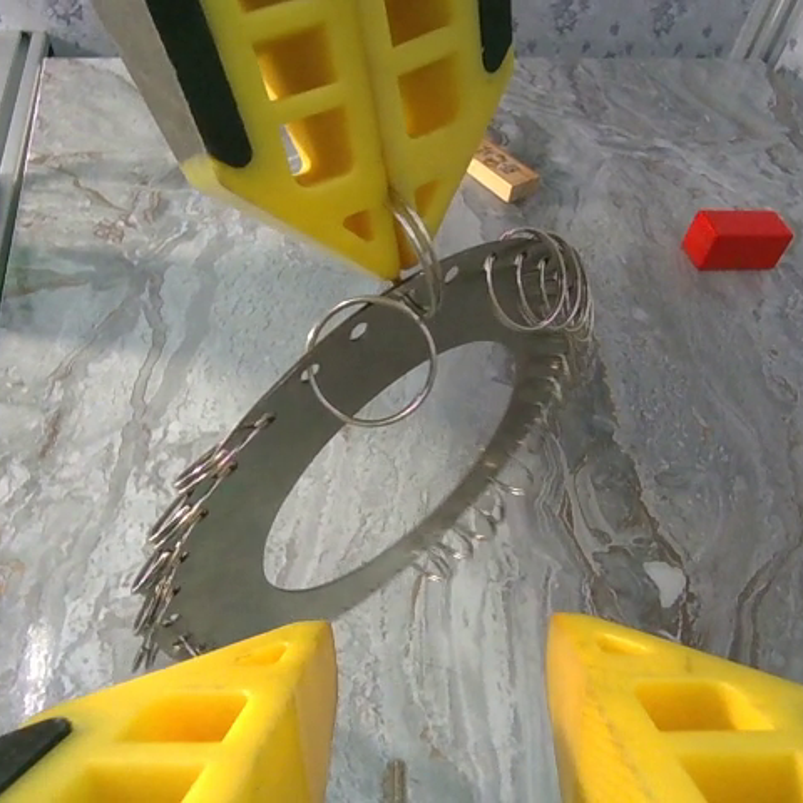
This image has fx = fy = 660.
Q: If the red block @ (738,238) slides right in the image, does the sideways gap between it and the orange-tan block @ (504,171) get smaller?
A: No
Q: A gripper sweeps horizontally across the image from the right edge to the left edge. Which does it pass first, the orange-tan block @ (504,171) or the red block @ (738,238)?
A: The red block
